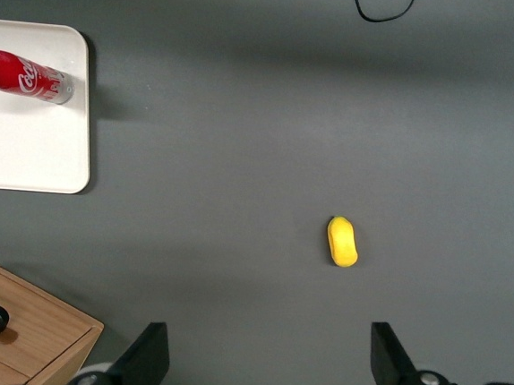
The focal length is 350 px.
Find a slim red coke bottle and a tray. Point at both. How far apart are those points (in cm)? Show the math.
Slim red coke bottle: at (21, 76), depth ≈ 46.2 cm
Tray: at (43, 136), depth ≈ 57.5 cm
Offset across the image ≈ 7.6 cm
Depth offset = 57.5 - 46.2 = 11.3 cm
Total distance = √(offset across the image² + depth offset²) = √(7.6² + 11.3²) = 13.6 cm
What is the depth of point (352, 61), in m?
0.575
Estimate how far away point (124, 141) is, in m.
0.582
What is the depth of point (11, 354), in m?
0.481
